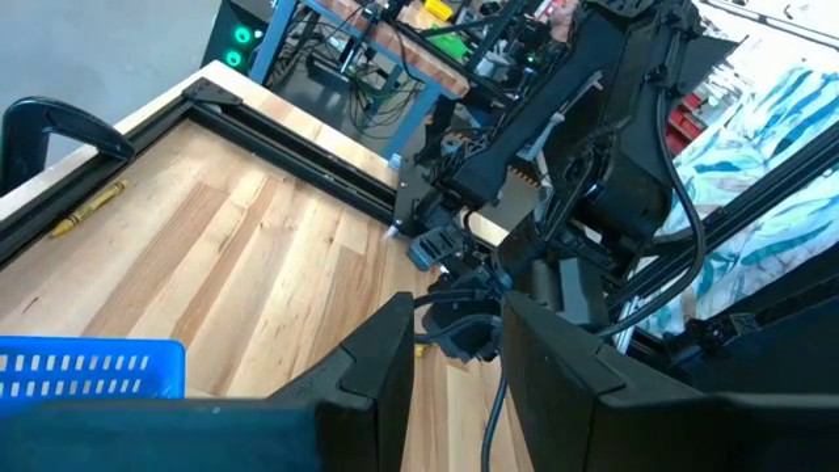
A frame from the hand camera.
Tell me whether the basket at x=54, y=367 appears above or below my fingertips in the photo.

below

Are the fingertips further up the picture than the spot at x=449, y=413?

yes

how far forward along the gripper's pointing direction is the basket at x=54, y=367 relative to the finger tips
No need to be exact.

5 inches

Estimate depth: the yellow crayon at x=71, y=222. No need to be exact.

14 inches

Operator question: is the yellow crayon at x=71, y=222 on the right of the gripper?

no

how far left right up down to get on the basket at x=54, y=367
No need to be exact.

9 inches to the left, then 4 inches down

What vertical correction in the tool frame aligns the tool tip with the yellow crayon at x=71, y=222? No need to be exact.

2 inches down

